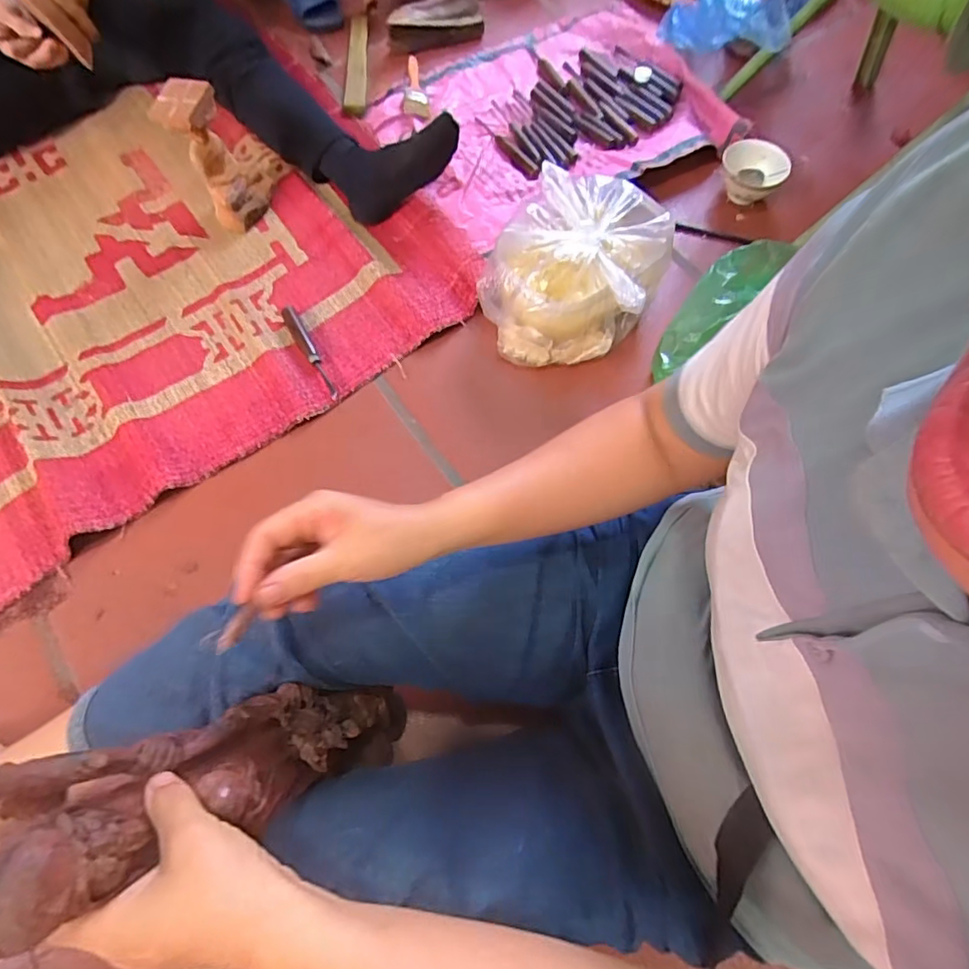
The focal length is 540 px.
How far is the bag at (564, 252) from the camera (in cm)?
78.9
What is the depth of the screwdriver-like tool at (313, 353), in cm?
79.5
